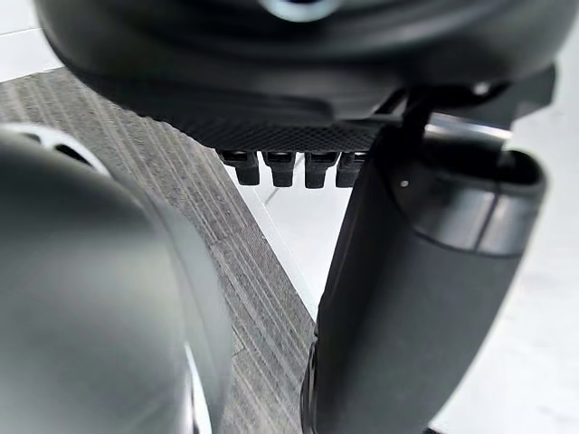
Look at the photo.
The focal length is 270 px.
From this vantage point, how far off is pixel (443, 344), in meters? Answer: 0.047 meters
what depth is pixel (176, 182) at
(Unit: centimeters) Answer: 54.1 centimeters
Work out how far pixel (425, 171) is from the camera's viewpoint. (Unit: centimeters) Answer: 3.8 centimeters
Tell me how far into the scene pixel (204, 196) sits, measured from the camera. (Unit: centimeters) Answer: 55.6 centimeters
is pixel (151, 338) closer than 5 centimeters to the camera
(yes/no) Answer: no
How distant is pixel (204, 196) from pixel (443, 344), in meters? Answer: 0.564 meters
